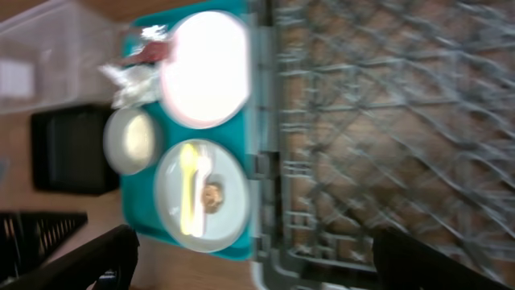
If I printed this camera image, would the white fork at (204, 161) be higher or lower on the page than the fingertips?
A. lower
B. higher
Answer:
B
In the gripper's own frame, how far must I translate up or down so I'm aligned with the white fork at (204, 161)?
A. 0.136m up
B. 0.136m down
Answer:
B
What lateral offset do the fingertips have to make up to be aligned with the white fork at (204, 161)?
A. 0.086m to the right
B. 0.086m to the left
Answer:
B
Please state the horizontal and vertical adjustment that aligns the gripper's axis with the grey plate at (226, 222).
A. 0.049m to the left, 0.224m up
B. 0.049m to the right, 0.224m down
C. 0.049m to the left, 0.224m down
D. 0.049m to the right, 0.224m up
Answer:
C
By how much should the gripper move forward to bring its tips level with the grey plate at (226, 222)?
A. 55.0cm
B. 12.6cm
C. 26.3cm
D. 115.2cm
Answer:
C
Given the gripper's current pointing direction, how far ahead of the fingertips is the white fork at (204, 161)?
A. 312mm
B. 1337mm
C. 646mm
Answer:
A
